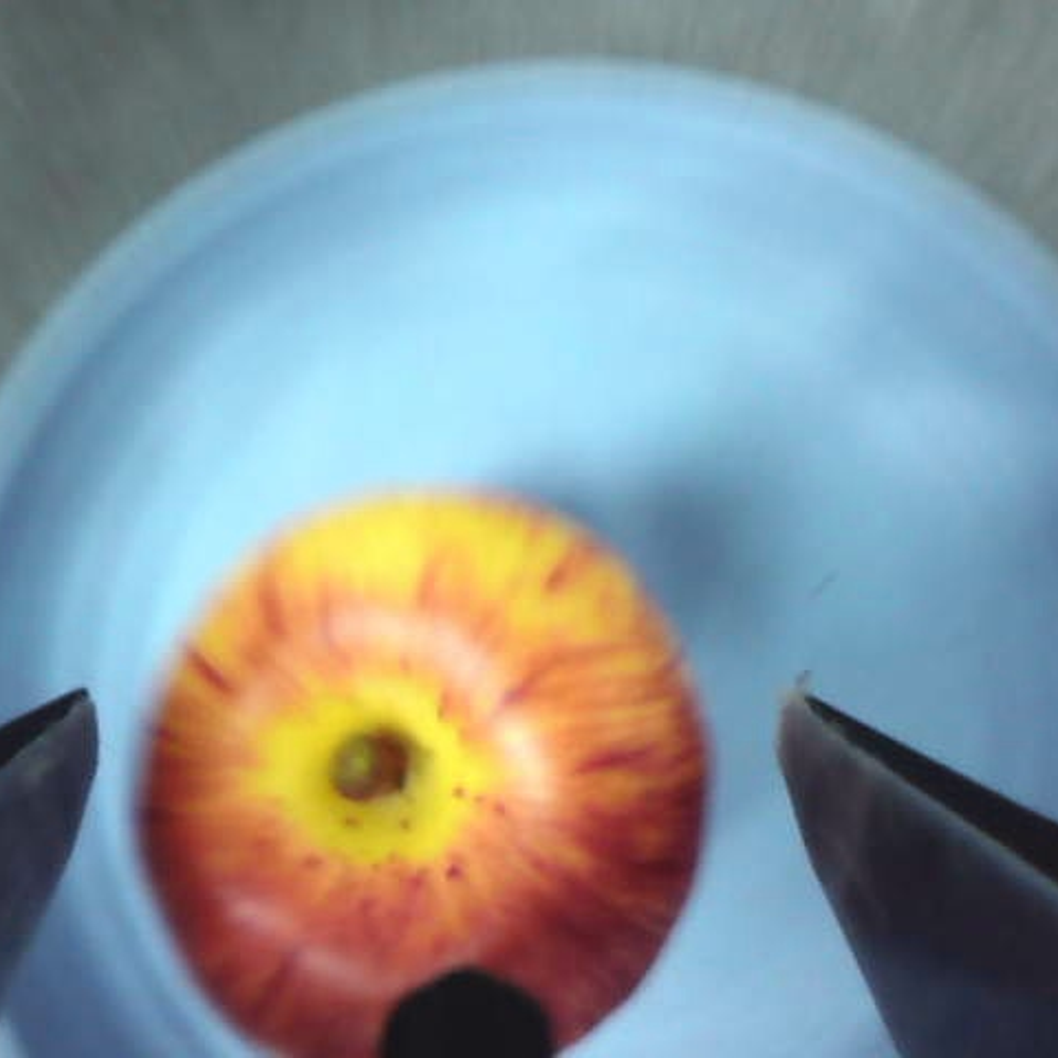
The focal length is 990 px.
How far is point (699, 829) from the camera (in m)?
0.11
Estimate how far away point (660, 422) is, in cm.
17.9
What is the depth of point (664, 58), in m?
0.19
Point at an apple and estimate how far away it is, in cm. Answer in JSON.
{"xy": [419, 792], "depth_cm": 11.0}
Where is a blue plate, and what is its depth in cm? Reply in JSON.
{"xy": [697, 311], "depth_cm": 18.0}
